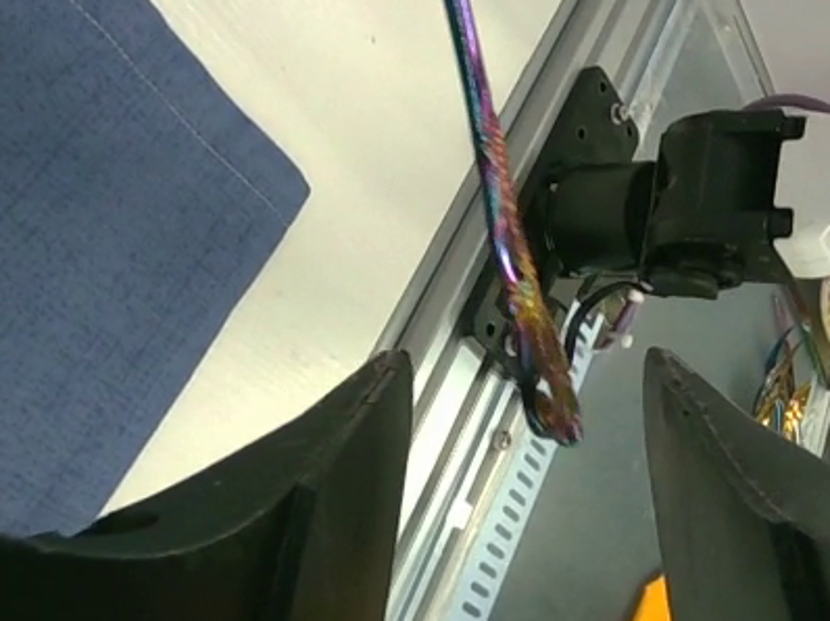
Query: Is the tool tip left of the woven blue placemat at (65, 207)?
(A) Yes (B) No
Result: B
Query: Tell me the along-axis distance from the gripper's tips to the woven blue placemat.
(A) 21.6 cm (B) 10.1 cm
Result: B
